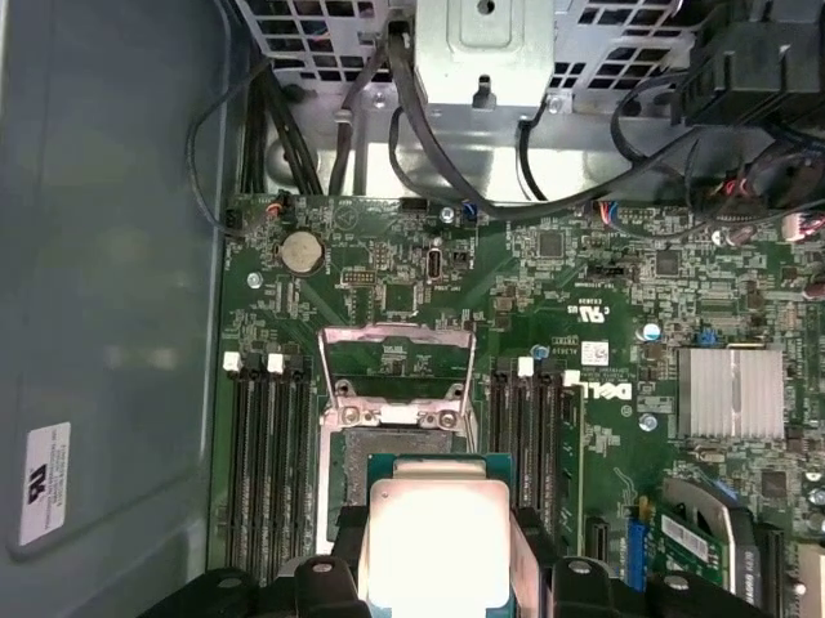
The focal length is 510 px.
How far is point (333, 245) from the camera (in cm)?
25.5
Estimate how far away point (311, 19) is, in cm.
21.6
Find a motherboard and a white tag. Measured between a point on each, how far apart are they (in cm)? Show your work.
Motherboard: at (642, 374), depth: about 24.8 cm
White tag: at (47, 444), depth: about 13.9 cm
Gap in the image plane: about 21.3 cm
Depth gap = 24.8 - 13.9 = 10.9 cm
Straight-line distance = sqrt(gap in the image plane^2 + depth gap^2) = sqrt(21.3^2 + 10.9^2) = 23.9 cm
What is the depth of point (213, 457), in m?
0.25
